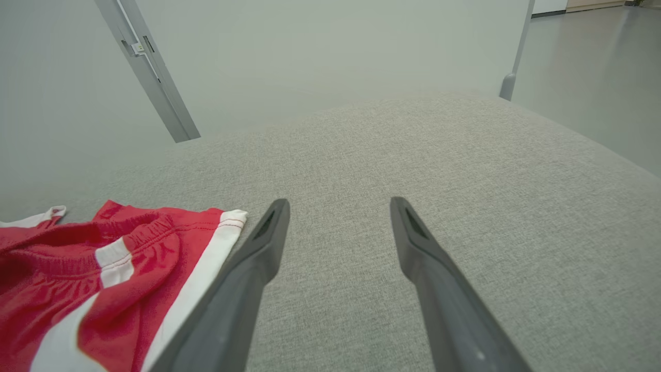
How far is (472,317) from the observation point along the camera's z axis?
2.41 inches

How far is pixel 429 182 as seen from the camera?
24.3 centimetres

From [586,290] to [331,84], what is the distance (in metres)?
0.658

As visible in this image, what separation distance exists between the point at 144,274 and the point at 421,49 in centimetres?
77.3

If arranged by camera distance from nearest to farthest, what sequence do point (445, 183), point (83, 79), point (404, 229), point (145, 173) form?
point (404, 229) < point (445, 183) < point (145, 173) < point (83, 79)

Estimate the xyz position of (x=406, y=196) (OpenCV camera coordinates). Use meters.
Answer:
(0.069, 0.010, 0.231)

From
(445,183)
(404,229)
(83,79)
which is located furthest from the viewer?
(83,79)

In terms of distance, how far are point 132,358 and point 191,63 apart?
0.641m

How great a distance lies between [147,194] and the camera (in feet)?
0.927

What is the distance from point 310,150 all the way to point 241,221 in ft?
0.421

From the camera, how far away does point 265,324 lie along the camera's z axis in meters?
0.161

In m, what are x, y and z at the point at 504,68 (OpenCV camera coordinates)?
(0.543, -0.363, 0.777)

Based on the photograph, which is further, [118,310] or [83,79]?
[83,79]

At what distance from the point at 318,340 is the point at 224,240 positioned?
10.7 cm

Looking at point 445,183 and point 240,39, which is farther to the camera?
point 240,39

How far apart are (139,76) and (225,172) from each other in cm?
51.4

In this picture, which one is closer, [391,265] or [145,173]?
[391,265]

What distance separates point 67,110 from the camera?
60.2 cm

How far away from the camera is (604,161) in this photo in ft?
0.800

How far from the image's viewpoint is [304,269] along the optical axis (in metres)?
0.186

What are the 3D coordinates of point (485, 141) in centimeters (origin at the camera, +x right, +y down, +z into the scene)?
(17.6, -4.9, 28.6)

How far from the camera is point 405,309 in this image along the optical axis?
0.161 metres

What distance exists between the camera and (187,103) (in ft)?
2.133
